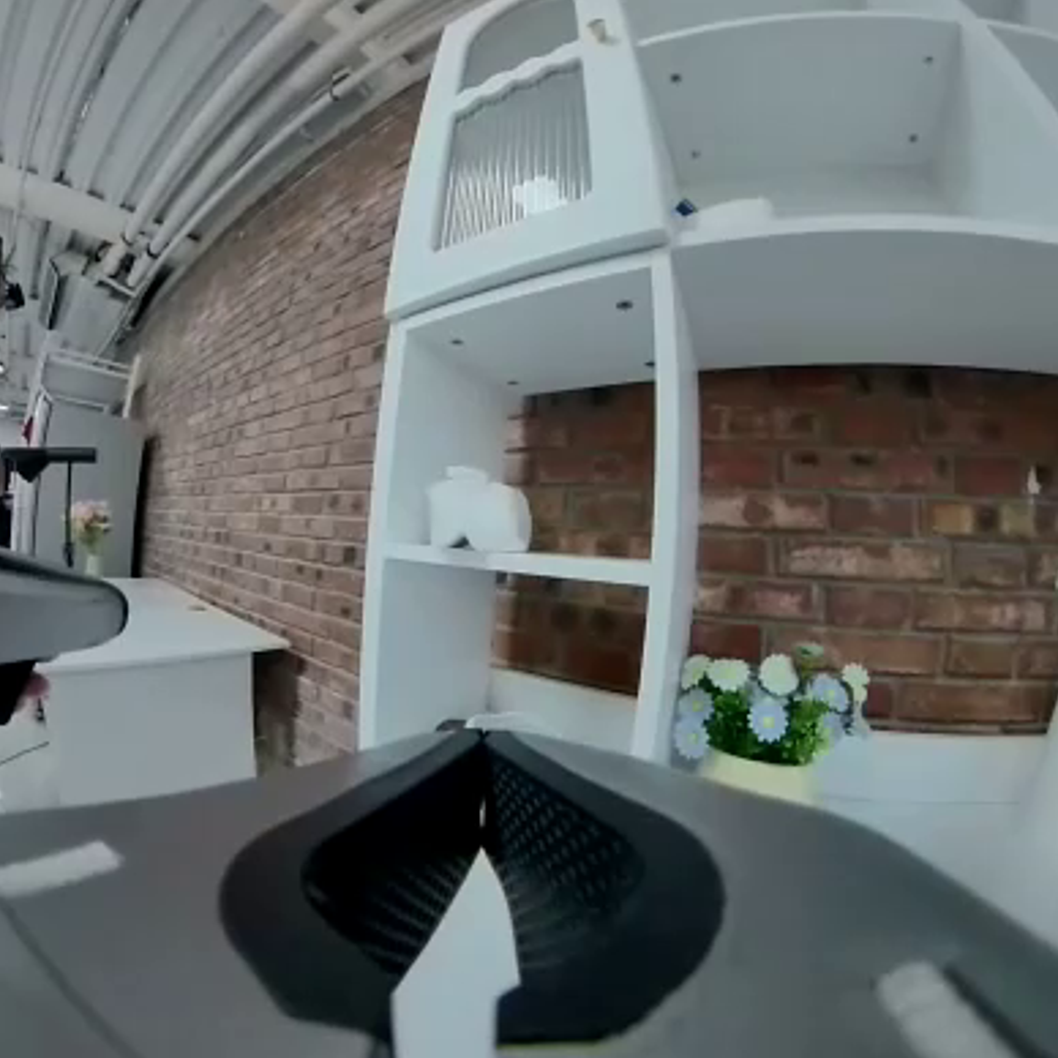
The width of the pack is 8.3 cm.
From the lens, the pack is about 33.0 cm away.
